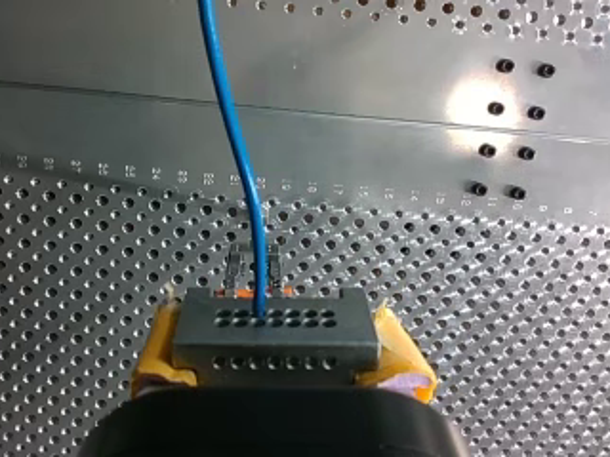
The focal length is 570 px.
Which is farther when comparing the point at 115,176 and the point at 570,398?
the point at 570,398

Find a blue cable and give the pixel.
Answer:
[237,143]

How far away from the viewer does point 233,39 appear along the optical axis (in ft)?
1.338

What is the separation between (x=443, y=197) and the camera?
453mm

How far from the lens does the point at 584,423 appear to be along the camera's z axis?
52.0 cm

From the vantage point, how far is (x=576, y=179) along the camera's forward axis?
456 mm

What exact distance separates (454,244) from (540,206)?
0.070m

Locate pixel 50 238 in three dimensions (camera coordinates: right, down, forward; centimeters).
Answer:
(-19.9, 0.8, 43.8)

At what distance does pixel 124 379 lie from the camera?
47.8cm

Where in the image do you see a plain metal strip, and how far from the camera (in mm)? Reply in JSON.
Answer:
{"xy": [98, 109], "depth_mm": 414}

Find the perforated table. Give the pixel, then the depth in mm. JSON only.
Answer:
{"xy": [4, 286], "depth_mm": 446}

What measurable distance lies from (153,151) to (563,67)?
304mm

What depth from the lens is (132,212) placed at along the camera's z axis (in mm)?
437

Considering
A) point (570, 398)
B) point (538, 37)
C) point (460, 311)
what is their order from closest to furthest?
point (538, 37)
point (460, 311)
point (570, 398)

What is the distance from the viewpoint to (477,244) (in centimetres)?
46.6

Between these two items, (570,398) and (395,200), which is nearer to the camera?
(395,200)

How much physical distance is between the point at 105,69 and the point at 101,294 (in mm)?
177

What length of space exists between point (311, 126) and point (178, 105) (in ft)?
0.326

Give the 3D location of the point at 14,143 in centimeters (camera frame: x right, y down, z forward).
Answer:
(-21.5, -6.3, 41.6)

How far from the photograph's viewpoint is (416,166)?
1.458ft

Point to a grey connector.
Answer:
(277, 332)
